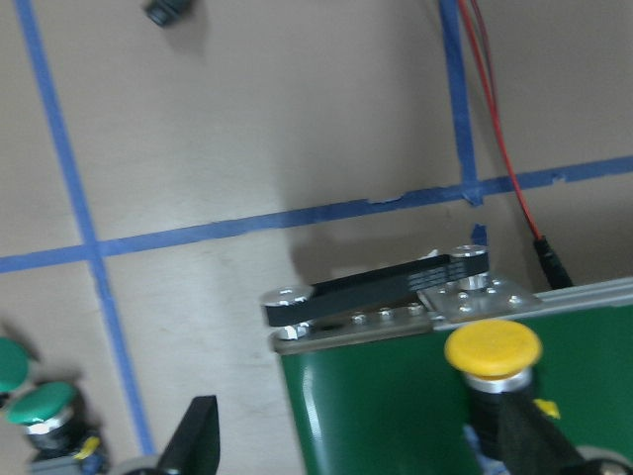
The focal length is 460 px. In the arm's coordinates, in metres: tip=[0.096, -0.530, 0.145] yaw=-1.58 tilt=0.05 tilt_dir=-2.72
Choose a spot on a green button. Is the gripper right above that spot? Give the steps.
Green button: pixel (45, 401)
Where the gripper would land: (341, 327)
Gap right in the image ≈ -0.192 m
Gap up in the image ≈ -0.066 m
Image right, in the arm's axes = (cos(yaw), sin(yaw)) = (cos(-1.58), sin(-1.58)) = (-0.009, -1.000)
Image up, in the arm's axes = (-sin(yaw), cos(yaw)) = (1.000, -0.009)
Move = gap right * image right + gap up * image up = -0.192 * (-0.009, -1.000) + (-0.066) * (1.000, -0.009) = (-0.064, 0.193) m
Target = tip + move = (0.096, -0.530) + (-0.064, 0.193) = (0.032, -0.337) m
Length of the move = sqrt((-0.064)^2 + 0.193^2) = 0.203 m
Lined up (within 0.02 m)? 0.203 >= 0.02, so no
